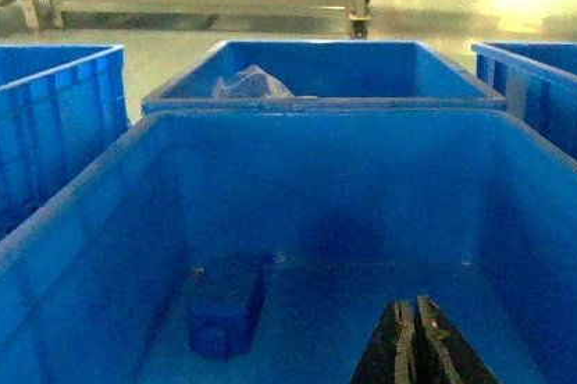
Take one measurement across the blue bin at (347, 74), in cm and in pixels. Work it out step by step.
Actual size ≈ 34.1 cm
Opposite edges: (178, 76), (467, 73)
Apparent size = sqrt((467 - 178)^2 + (76 - 73)^2) = 289 px
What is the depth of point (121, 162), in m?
0.378
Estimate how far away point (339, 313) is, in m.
0.481
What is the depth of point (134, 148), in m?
0.407
